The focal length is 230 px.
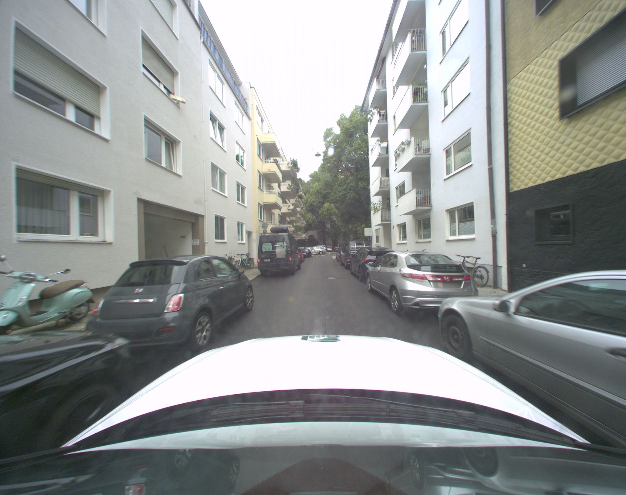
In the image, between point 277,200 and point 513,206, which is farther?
point 277,200

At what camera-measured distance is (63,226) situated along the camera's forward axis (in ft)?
19.1

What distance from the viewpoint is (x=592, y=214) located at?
16.2ft

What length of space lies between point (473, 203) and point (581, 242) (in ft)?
13.0

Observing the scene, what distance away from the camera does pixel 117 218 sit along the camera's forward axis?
21.8 ft

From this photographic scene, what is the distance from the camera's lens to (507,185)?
22.9 feet

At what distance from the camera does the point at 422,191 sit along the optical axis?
559 inches

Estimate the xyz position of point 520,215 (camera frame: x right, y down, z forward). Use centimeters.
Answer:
(577, -86, 666)

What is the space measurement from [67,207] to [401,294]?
8.45m

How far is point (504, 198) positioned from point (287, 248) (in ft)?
30.8

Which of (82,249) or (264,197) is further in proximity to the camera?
(264,197)

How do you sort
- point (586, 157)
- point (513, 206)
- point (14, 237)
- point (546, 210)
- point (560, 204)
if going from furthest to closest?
point (513, 206)
point (546, 210)
point (560, 204)
point (586, 157)
point (14, 237)

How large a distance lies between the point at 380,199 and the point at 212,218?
14.8m

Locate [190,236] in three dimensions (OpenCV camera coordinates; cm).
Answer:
(-608, -43, 1122)

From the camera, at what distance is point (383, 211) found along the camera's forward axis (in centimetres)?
1867

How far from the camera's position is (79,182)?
567 cm

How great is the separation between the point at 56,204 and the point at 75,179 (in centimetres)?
83

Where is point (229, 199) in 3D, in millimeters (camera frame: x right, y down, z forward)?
(-5538, -2887, 14773)

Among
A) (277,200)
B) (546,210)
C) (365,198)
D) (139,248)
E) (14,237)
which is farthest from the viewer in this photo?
(365,198)

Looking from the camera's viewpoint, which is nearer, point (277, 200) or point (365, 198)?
point (277, 200)

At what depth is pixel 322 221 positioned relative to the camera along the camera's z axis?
194 feet

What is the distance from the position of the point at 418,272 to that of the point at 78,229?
26.6 feet

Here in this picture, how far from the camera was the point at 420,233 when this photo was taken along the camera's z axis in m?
13.9
